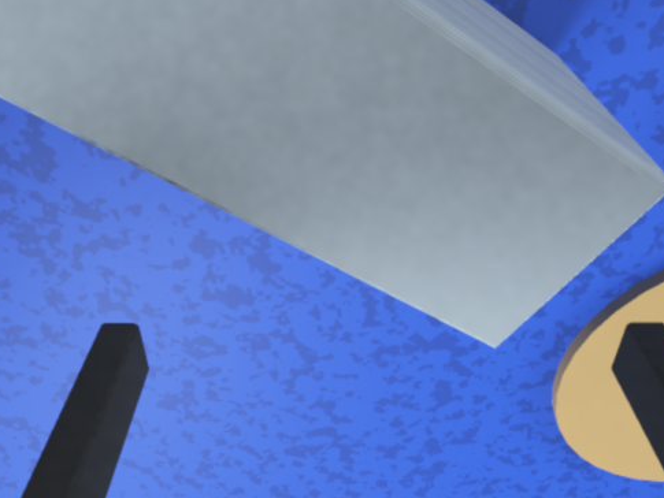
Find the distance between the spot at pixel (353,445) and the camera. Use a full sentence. The spot at pixel (353,445) lies at roughly 20.2 centimetres from the camera.
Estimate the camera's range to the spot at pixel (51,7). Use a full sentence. Seen from the camera, the spot at pixel (51,7) lies at a depth of 6.8 centimetres.
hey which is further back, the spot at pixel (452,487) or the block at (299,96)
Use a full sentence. Between the spot at pixel (452,487) and the block at (299,96), the object deeper in the scene is the spot at pixel (452,487).
